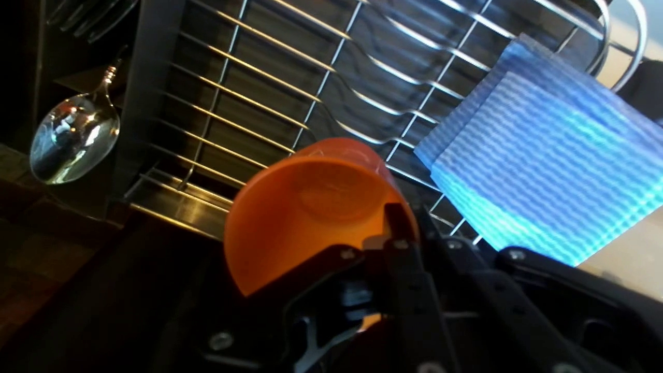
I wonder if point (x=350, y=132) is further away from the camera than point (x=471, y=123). Yes
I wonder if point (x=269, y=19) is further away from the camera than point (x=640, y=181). Yes
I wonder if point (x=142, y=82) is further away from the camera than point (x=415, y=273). Yes
